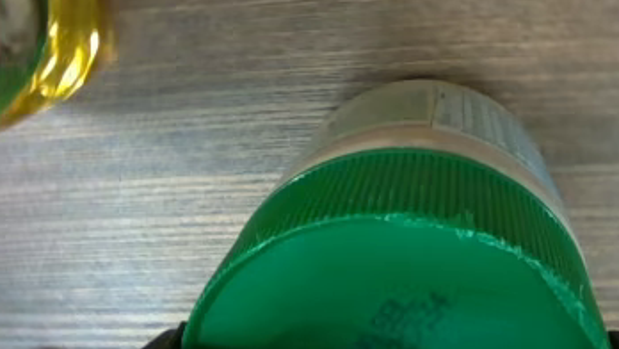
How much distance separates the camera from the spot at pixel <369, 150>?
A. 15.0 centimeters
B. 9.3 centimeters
B.
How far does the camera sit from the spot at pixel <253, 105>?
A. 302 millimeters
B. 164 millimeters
B.
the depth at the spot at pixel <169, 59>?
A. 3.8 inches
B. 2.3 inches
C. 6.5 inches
C.
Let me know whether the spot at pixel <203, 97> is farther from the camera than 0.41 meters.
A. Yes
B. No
B.
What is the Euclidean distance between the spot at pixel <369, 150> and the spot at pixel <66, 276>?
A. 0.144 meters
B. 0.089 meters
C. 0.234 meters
A.
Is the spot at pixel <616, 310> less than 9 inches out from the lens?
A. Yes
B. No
A.
